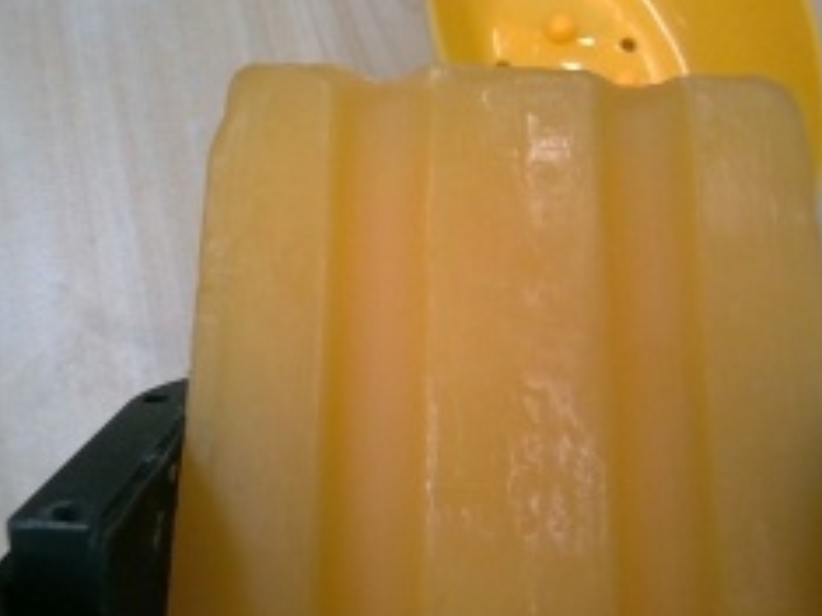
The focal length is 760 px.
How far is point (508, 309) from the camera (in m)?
0.077
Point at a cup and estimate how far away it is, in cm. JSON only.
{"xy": [732, 15], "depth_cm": 19.9}
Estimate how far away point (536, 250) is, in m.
0.079
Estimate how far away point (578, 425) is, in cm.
7.5
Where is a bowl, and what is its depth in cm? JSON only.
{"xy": [631, 26], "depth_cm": 20.8}
